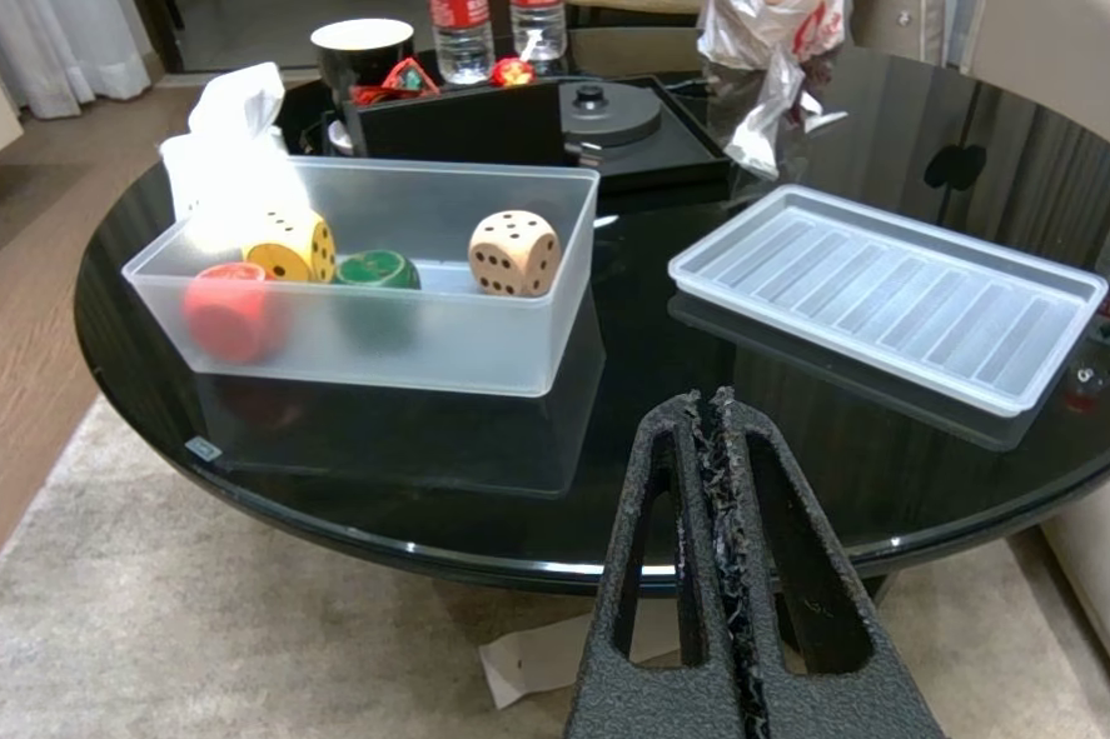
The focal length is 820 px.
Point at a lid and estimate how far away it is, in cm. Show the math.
Position in the image: (887, 294)
Edge pixels: (710, 233), (1067, 352)
Apparent span = sqrt((1067 - 710)^2 + (352 - 233)^2) = 376 px
Real span ≈ 26.4 cm
Distance = focal length * real span / apparent span = 820 * 26.4 / 376 = 57.6 cm
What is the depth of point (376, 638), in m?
0.87
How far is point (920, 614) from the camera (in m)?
0.88
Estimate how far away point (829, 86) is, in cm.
90.0
